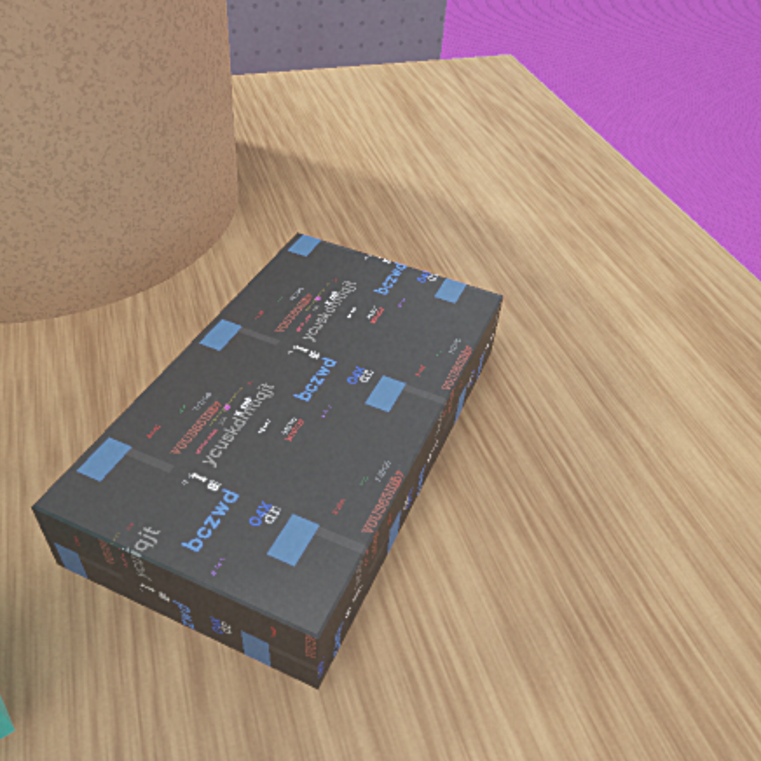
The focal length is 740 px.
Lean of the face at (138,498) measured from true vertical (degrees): 90°
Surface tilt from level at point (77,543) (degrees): 90°
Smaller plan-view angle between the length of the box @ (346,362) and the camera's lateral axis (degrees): 66°
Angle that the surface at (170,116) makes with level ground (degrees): 89°
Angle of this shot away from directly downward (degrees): 46°
